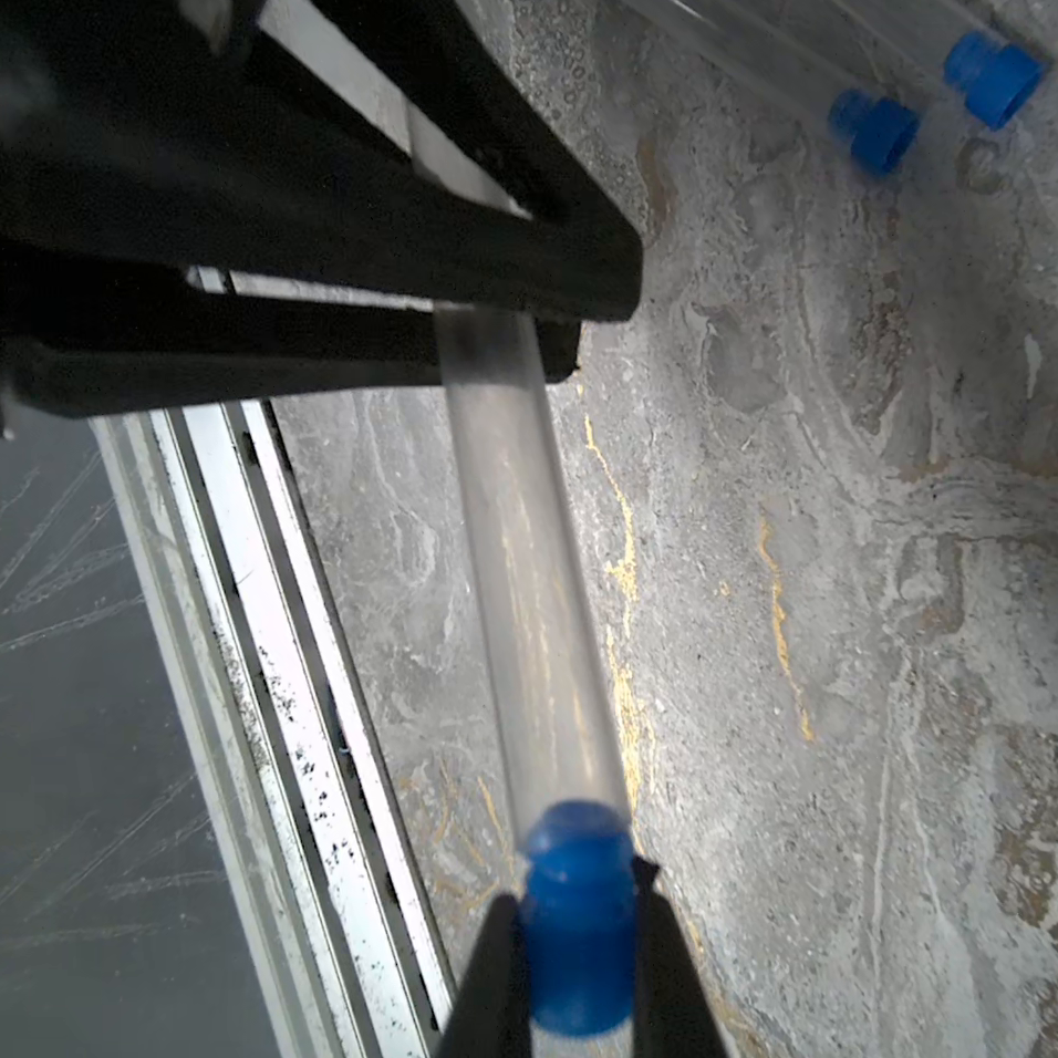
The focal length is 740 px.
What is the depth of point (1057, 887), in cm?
19.7
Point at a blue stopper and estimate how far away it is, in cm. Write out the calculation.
Location: (580, 947)
Opposite edges: (520, 919), (635, 919)
Apparent size = 635 - 520 = 115 px
Actual size ~ 1.3 cm
Depth = focal length * actual size / apparent size = 740 * 1.3 / 115 = 8.4 cm
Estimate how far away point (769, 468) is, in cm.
22.0
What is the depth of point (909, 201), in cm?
20.4
